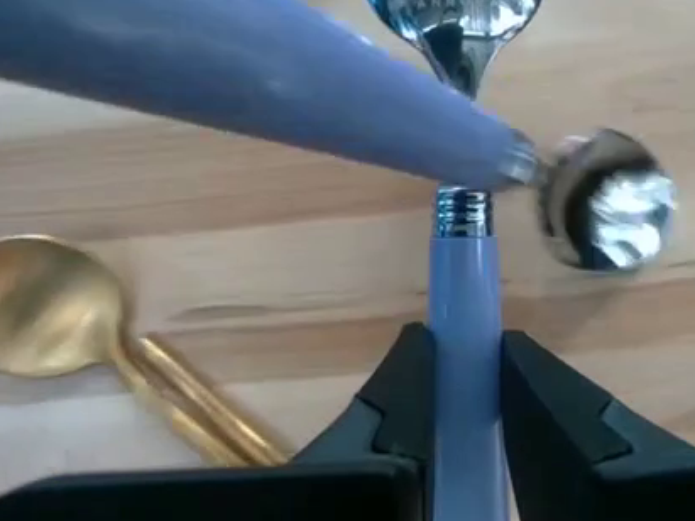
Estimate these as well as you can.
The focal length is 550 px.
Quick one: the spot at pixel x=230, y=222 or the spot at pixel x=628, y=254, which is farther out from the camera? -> The spot at pixel x=230, y=222
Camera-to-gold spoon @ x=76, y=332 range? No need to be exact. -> ~0.17 m
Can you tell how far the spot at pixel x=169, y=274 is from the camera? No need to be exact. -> ~0.17 m
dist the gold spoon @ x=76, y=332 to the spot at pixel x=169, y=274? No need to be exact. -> ~0.03 m
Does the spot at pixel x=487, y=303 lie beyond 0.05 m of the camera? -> Yes
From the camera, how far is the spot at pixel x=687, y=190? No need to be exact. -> ~0.14 m
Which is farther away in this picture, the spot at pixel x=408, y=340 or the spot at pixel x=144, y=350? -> The spot at pixel x=144, y=350
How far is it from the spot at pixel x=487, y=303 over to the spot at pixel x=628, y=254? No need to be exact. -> ~0.07 m
